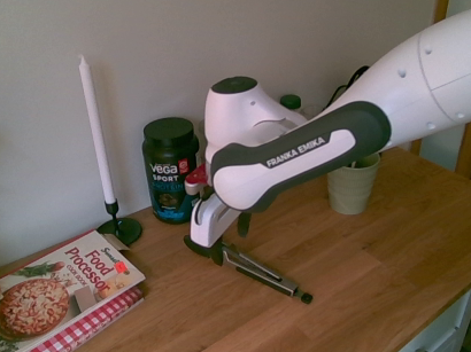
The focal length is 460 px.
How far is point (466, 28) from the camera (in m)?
0.432
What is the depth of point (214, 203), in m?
0.722
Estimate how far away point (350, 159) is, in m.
0.505
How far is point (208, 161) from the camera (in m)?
0.730
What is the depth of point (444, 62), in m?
0.441
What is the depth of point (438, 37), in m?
0.452
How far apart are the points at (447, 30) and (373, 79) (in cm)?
8.4
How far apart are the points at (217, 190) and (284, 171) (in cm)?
10.7
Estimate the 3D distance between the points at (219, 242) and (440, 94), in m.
0.464
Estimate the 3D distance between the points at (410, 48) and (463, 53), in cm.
5.9
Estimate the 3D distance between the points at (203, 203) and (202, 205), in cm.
0.4
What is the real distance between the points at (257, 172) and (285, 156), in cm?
4.7
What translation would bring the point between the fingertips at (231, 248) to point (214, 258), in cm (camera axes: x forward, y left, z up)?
-4.0, 3.0, -1.1
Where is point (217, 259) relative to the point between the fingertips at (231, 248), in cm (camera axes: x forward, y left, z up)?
-4.5, 2.3, -1.2
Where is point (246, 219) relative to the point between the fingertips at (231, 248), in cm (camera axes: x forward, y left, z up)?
-0.2, -2.9, 5.5
